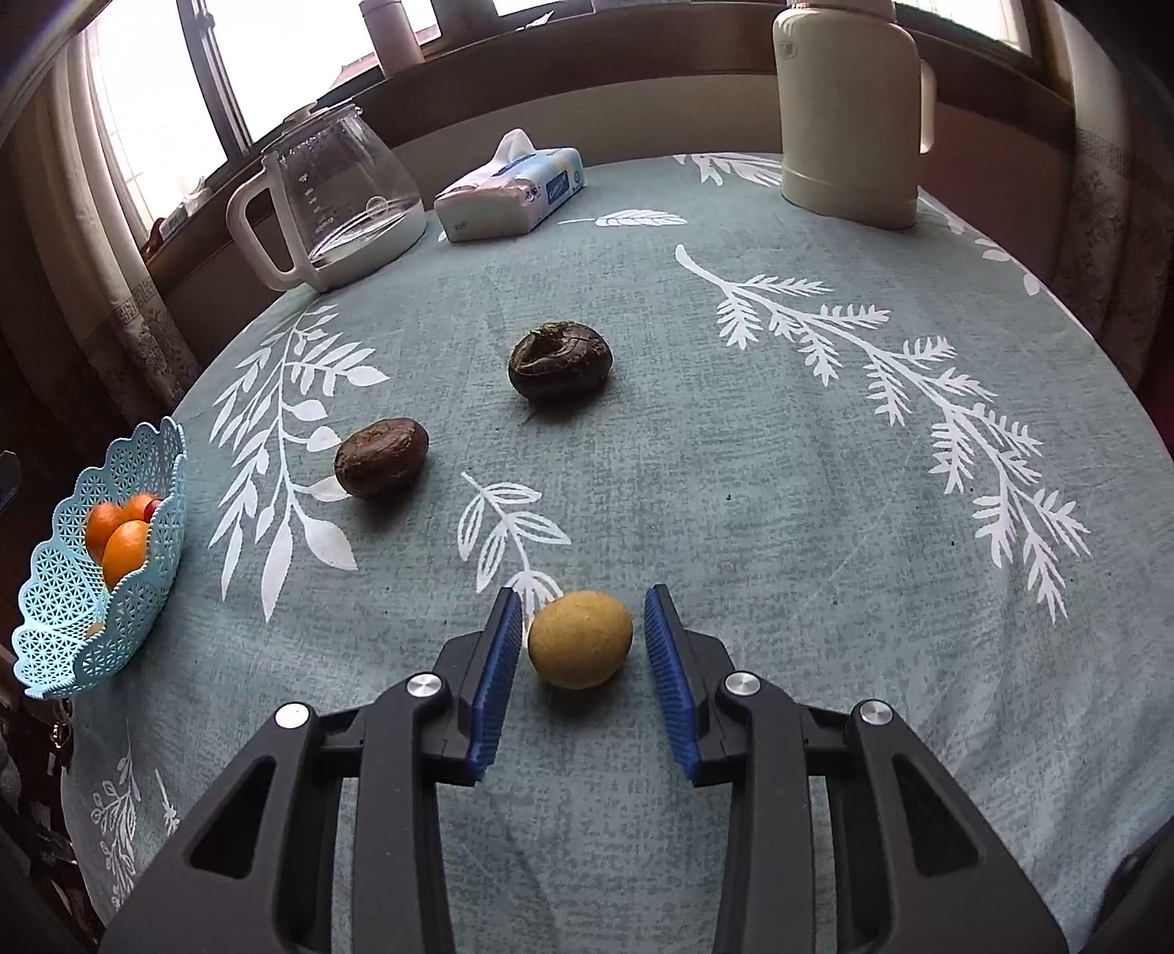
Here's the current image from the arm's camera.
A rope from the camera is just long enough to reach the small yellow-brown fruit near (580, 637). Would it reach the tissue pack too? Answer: no
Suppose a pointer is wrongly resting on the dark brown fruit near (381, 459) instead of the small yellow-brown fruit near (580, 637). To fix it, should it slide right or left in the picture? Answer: right
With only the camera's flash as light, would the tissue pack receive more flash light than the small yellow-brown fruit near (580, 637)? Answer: no
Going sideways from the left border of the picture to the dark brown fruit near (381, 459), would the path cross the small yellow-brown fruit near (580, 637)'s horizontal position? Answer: no
